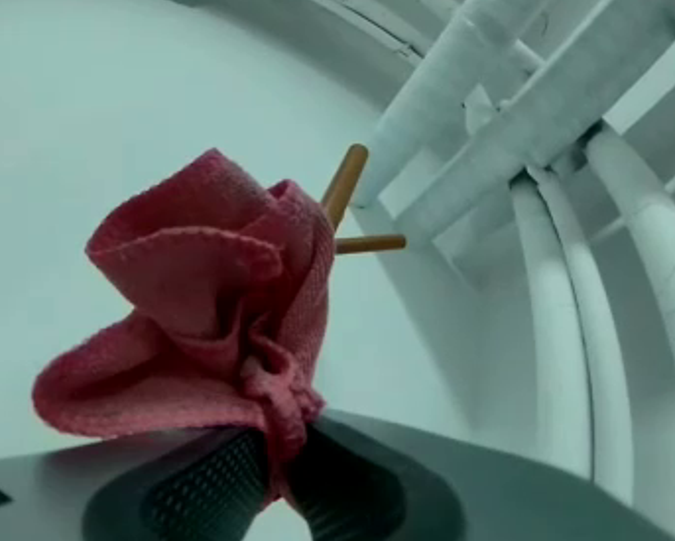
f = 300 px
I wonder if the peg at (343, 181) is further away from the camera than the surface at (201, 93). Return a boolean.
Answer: false
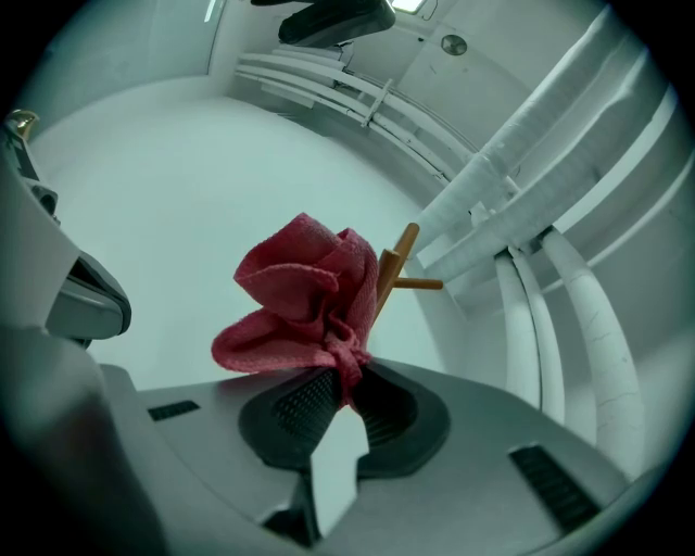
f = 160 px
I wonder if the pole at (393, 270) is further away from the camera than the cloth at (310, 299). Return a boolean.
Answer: true
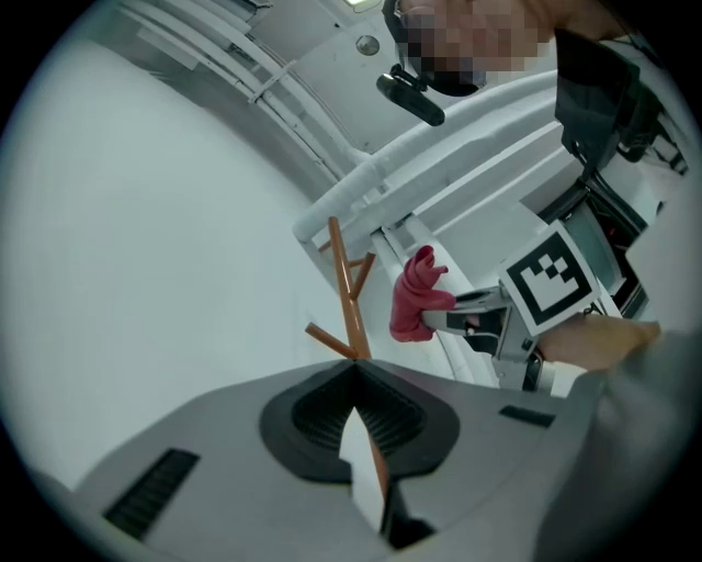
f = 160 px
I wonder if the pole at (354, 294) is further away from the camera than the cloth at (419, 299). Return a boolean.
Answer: true
